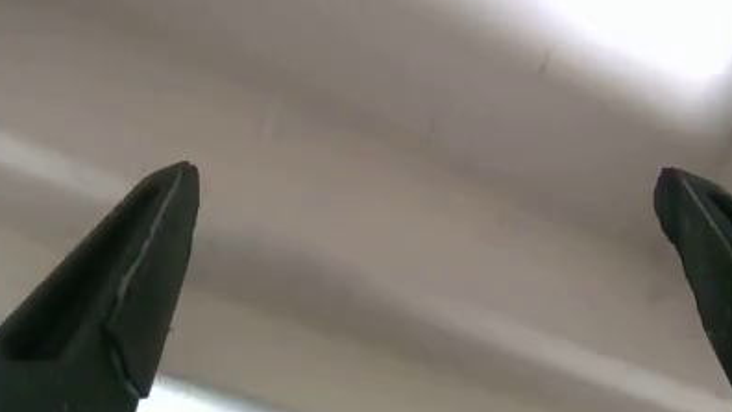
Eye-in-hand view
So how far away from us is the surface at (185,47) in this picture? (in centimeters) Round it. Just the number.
25
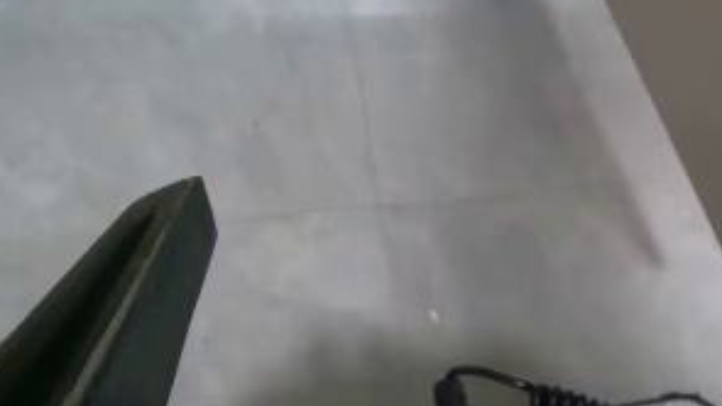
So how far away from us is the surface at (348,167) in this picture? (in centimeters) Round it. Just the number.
85
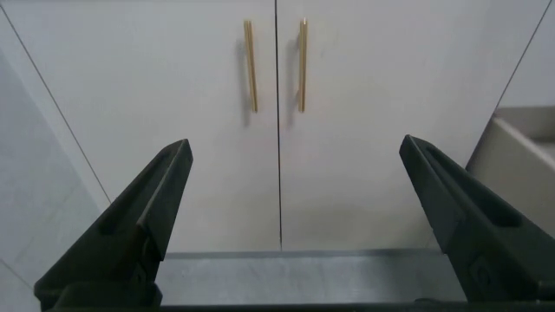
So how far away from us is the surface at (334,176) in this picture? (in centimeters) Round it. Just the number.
56
